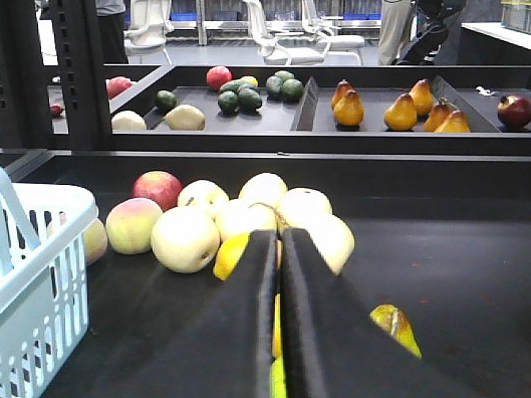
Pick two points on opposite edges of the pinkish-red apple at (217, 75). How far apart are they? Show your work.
Actual size: about 7.6 cm
Edge pixels: (207, 84), (227, 69)
Size in pixels = sqrt((227 - 207)^2 + (84 - 69)^2) = 25 px
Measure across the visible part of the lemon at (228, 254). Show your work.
Actual size: about 5.5 cm
Edge pixels: (217, 277), (239, 234)
Size in pixels = sqrt((239 - 217)^2 + (277 - 234)^2) = 48 px
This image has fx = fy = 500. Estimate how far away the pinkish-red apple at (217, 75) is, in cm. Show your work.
Depth = focal length * actual size / size in pixels = 500 * 7.6 / 25 = 152.0 cm
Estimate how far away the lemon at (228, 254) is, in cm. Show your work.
Depth = focal length * actual size / size in pixels = 500 * 5.5 / 48 = 57.3 cm
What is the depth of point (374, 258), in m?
0.670
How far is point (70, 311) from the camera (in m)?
0.487
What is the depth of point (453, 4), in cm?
235.6
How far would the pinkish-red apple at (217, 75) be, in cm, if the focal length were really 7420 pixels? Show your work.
Depth = focal length * actual size / size in pixels = 7420 * 7.6 / 25 = 2255.7 cm
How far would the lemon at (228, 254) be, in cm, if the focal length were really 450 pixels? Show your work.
Depth = focal length * actual size / size in pixels = 450 * 5.5 / 48 = 51.6 cm
